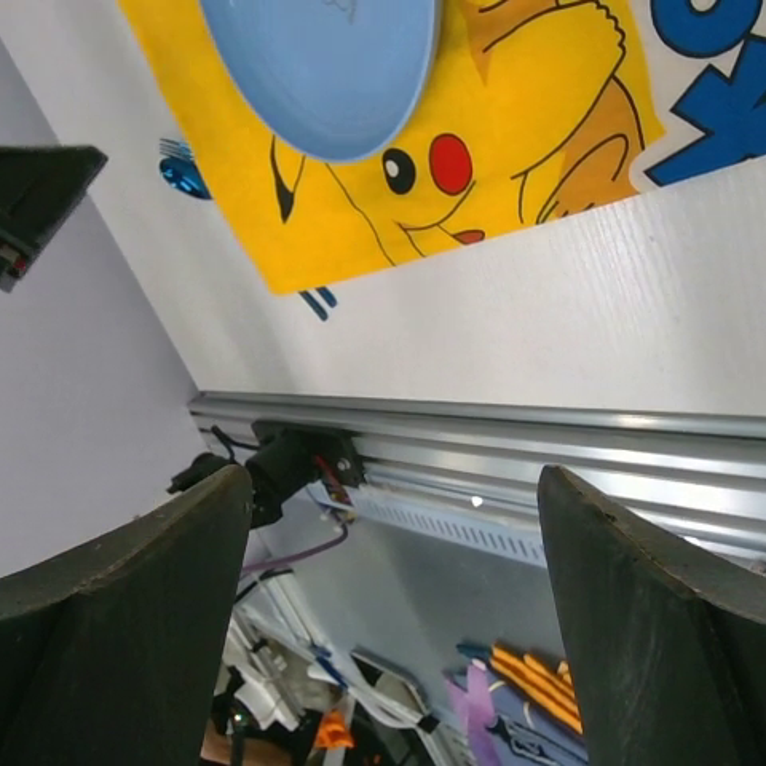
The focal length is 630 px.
A crop window starts centred on the image; to move it farther from the yellow fabric near column 556, row 91, should it slide left or right?
Left
If you covered the half of the photo that doesn't show the part of the yellow fabric near column 556, row 91, which half would stay visible, left or right?
Right
